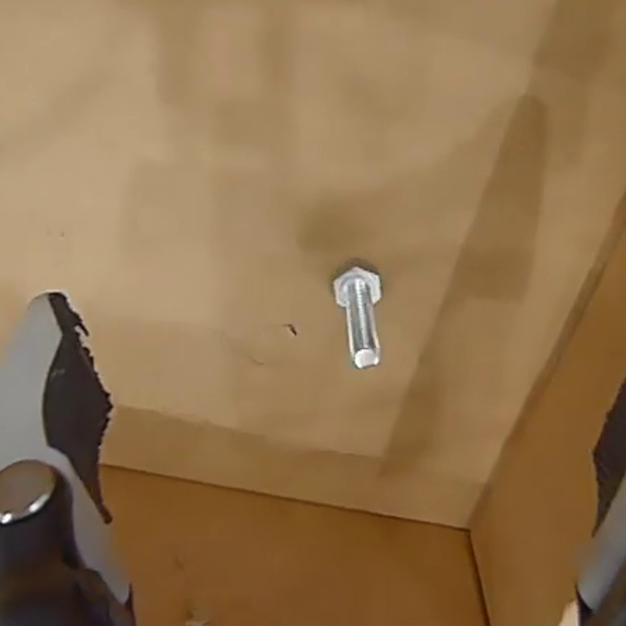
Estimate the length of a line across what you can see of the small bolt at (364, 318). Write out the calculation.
True span ≈ 3.1 cm
Opposite edges: (351, 264), (376, 365)
Apparent span = √((376 - 351)² + (365 - 264)²) = 104 px
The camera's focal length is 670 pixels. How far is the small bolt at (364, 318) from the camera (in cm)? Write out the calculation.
Distance = focal length × true span / apparent span = 670 × 3.1 / 104 = 20.0 cm
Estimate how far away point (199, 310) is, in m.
0.20
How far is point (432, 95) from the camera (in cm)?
17.8
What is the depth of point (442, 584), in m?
0.22
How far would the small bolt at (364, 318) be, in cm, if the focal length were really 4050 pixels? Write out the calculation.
Distance = focal length × true span / apparent span = 4050 × 3.1 / 104 = 120.7 cm
